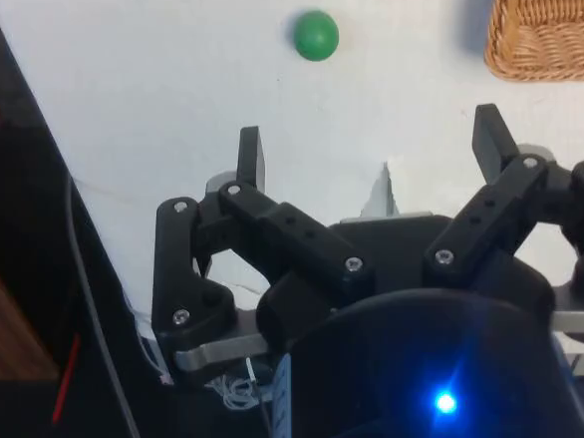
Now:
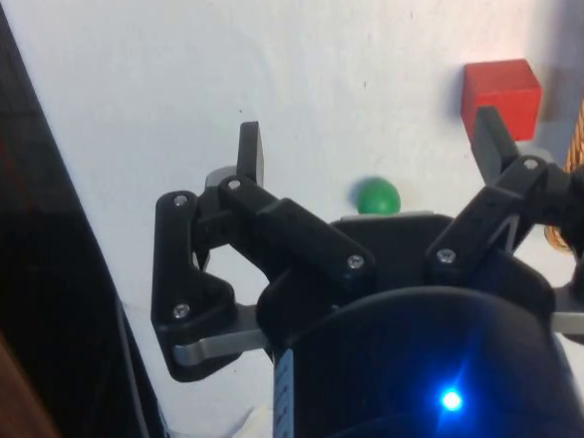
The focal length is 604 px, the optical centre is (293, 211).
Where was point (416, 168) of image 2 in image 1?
out of view
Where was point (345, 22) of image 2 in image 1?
out of view
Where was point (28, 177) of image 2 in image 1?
out of view
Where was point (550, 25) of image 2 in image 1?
out of view
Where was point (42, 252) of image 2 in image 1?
[14, 166]
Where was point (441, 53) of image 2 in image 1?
out of view
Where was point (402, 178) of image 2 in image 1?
[341, 11]
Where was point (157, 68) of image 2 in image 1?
out of view
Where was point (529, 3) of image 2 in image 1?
out of view
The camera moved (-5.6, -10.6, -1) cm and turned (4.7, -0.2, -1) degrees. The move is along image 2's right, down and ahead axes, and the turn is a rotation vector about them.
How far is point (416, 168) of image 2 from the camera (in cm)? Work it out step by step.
Same point in image 1: out of view, so can't triangulate
Depth ≈ 58.2 cm
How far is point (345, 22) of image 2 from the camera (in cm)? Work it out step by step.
Same point in image 1: out of view, so can't triangulate
Depth ≈ 48.9 cm
